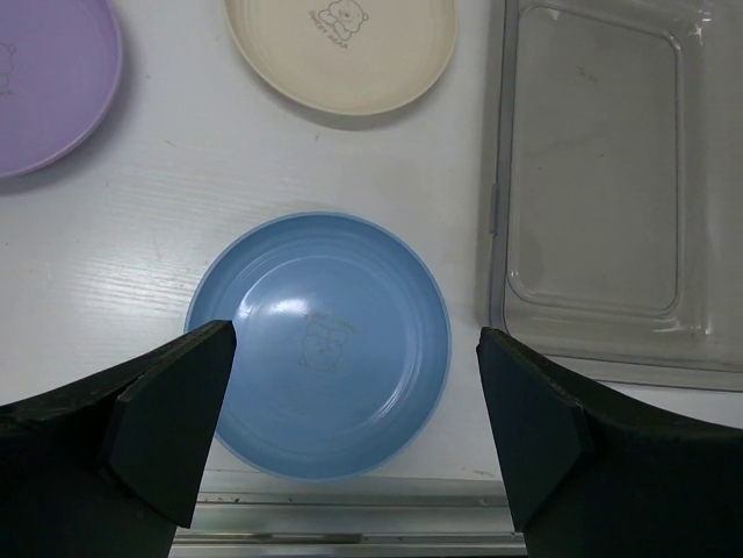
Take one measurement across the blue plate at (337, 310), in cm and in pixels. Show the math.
True size ≈ 19.8 cm
Opposite edges: (286, 217), (360, 472)
Size in the image = √((360 - 286)² + (472 - 217)²) = 266 px
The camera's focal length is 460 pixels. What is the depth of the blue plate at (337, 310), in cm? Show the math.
Depth = focal length × true size / size in the image = 460 × 19.8 / 266 = 34.2 cm
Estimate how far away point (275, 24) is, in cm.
38.1
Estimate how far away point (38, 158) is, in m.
0.324
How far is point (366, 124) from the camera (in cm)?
38.9
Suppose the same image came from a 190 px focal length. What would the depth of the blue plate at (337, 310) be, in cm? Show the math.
Depth = focal length × true size / size in the image = 190 × 19.8 / 266 = 14.1 cm
